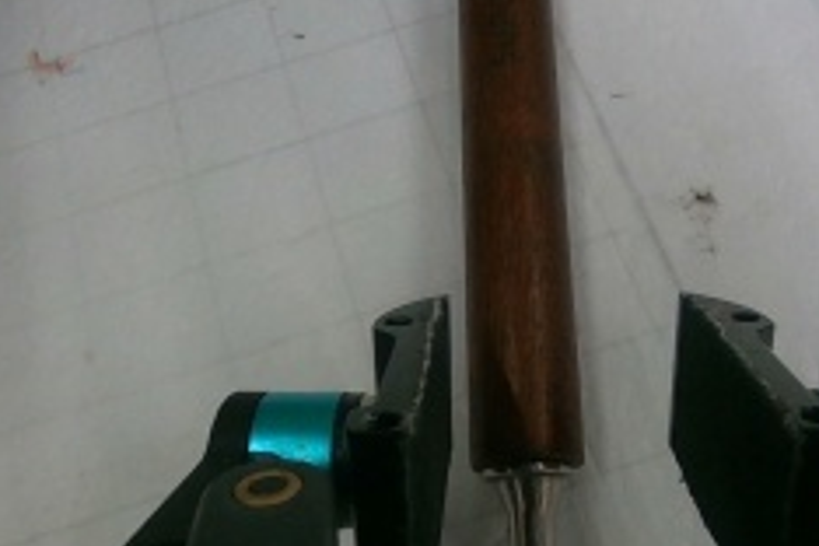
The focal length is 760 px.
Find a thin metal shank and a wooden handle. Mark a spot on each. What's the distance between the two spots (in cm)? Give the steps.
Thin metal shank: pixel (526, 484), depth: about 11.0 cm
Wooden handle: pixel (519, 281), depth: about 11.8 cm
Difference in the image plane: about 3.0 cm
Depth difference = 11.8 - 11.0 = 0.8 cm
Total distance = sqrt(difference in the image plane^2 + depth difference^2) = sqrt(3.0^2 + 0.8^2) = 3.1 cm
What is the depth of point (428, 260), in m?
0.138
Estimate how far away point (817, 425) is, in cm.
6.6
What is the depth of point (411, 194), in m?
0.143
